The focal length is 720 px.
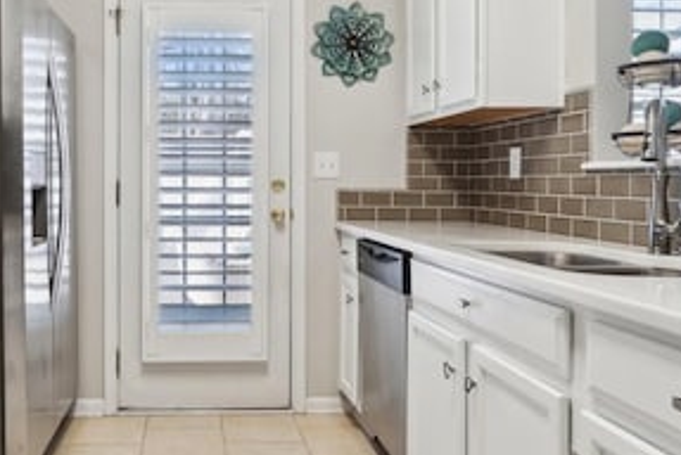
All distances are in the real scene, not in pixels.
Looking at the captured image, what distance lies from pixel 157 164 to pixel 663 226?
1.98m

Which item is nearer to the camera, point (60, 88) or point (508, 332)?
point (508, 332)

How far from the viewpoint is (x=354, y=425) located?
3240mm

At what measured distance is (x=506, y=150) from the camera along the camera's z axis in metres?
3.08

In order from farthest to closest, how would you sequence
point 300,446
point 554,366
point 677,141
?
point 300,446 → point 677,141 → point 554,366

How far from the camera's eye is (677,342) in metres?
1.18

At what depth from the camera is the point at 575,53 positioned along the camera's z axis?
2.53 m

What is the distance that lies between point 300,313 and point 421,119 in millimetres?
1019

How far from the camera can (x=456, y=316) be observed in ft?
6.59

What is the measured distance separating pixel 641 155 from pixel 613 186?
40cm

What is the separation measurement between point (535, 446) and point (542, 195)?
4.51 ft

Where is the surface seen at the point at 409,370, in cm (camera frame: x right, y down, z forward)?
(20, 45, 238)

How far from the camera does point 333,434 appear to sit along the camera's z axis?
3.10 metres

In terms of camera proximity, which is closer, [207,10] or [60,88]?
[60,88]

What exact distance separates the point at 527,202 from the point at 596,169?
0.49 metres

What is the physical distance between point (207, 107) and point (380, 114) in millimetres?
801

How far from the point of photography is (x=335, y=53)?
3267 millimetres

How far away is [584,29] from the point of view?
2471 millimetres

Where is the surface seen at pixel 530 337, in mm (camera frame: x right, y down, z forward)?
(376, 224, 1608)

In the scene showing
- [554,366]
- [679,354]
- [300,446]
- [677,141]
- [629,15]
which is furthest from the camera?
[300,446]

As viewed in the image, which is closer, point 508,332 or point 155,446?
point 508,332

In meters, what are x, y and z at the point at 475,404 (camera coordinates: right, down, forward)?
(0.32, 0.43, 1.91)

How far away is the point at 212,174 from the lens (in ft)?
10.4
